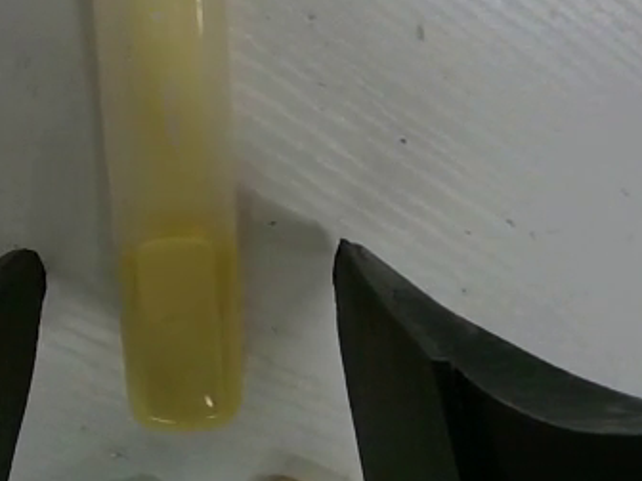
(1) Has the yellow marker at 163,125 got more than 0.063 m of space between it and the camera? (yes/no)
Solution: yes
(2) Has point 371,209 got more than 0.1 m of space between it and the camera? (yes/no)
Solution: yes
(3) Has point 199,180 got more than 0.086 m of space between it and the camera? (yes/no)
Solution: yes
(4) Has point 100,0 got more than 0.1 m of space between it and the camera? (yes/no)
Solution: yes
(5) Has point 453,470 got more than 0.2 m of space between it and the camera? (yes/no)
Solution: no
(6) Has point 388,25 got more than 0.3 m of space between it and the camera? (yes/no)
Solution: no
